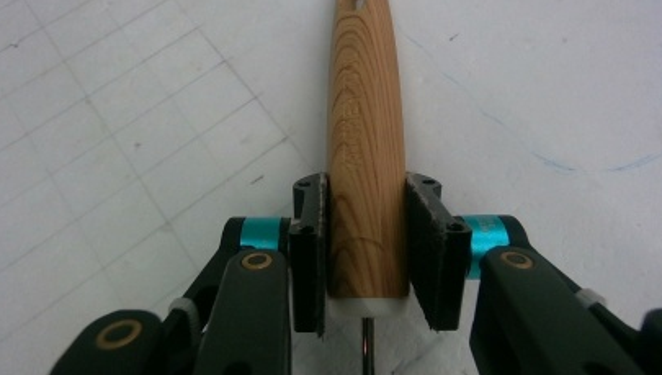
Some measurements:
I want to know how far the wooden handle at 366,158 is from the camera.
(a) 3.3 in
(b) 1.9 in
a
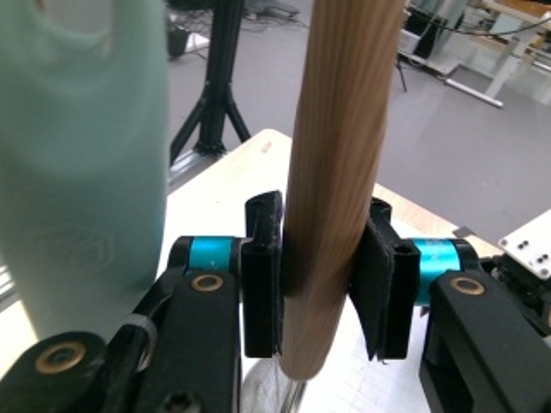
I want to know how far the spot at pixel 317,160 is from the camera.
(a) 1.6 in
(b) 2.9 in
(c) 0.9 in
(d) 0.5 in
b
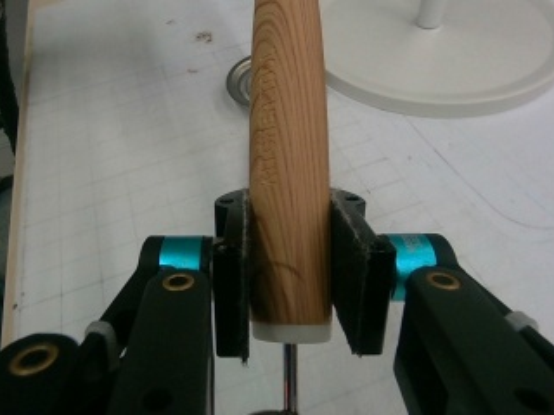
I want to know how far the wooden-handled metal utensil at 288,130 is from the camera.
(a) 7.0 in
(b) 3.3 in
b
